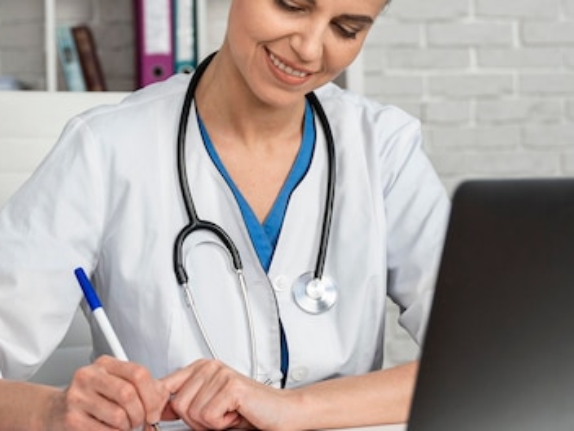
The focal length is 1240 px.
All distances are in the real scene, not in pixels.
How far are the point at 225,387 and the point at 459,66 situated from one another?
264 centimetres

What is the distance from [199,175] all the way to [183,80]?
6.3 inches

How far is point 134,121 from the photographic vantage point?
1.54 m

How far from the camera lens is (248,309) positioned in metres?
1.46

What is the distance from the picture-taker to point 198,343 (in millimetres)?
1494

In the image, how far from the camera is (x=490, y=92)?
12.1 feet

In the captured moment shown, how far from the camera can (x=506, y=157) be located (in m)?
3.70

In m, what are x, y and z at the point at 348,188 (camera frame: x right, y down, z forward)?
(0.08, -0.03, 1.58)

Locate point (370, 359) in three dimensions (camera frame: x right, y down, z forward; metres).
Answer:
(0.11, 0.18, 1.58)

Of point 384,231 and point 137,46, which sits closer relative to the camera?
point 384,231

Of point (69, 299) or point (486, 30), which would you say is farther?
point (486, 30)

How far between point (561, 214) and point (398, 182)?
2.95 feet

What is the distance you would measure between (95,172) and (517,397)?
2.75ft

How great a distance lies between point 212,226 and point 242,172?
122 mm

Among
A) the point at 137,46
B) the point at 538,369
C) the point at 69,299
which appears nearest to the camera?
the point at 538,369

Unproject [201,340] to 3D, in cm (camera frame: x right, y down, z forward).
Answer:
(-10, 15, 149)

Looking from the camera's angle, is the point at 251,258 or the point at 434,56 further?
the point at 434,56

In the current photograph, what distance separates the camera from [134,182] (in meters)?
1.50

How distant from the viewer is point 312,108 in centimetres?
164

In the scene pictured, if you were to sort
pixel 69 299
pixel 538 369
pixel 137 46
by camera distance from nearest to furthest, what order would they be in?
pixel 538 369
pixel 69 299
pixel 137 46

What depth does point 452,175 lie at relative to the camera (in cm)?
369

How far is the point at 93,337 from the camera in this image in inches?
65.9

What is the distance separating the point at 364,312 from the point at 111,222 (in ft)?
1.08
